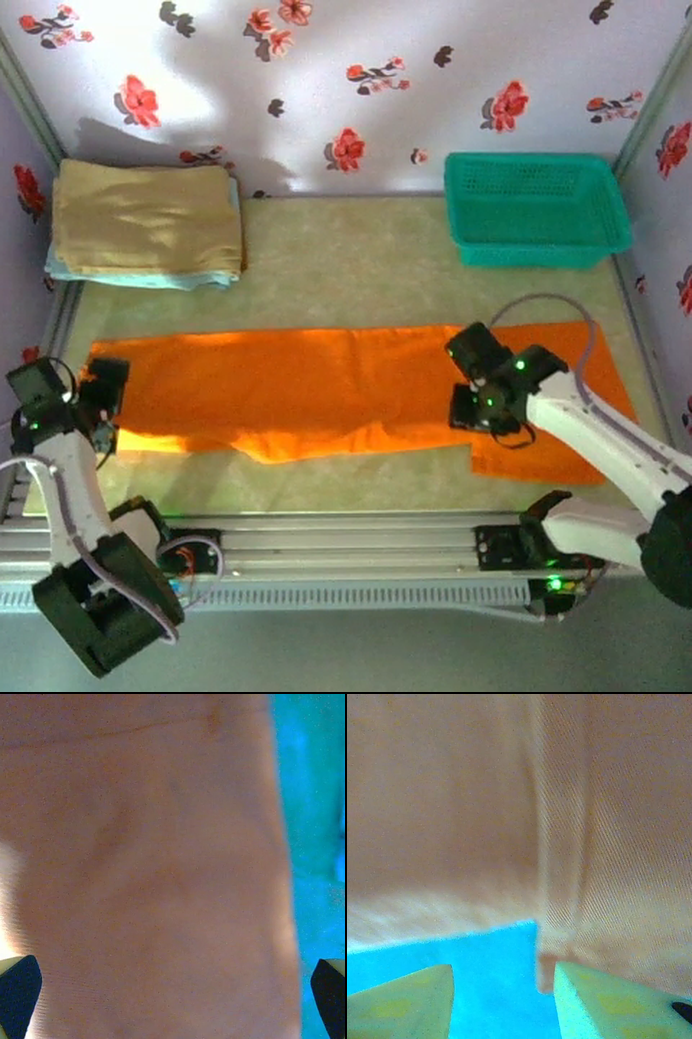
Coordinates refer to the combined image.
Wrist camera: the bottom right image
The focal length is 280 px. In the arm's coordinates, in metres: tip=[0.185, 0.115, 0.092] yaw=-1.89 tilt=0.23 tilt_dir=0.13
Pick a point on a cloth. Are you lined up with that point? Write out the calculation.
Cloth: at (555, 837)
Spot straight below the gripper: (515, 906)
Offset right in the image ≈ 0.021 m
Offset up in the image ≈ 0.038 m
Image right, in the arm's axes = (cos(yaw), sin(yaw)) = (cos(-1.89), sin(-1.89)) = (-0.314, -0.949)
Image up, in the arm's axes = (-sin(yaw), cos(yaw)) = (0.949, -0.314)
Move = offset right × image right + offset up × image up = 0.021 × (-0.314, -0.949) + 0.038 × (0.949, -0.314) = (0.029, -0.032) m
Goal = tip + move = (0.185, 0.115) + (0.029, -0.032) = (0.214, 0.083) m
Length of the move = √(0.029² + (-0.032)²) = 0.043 m
Lined up (within 0.02 m)? 0.043 ≥ 0.02, so no
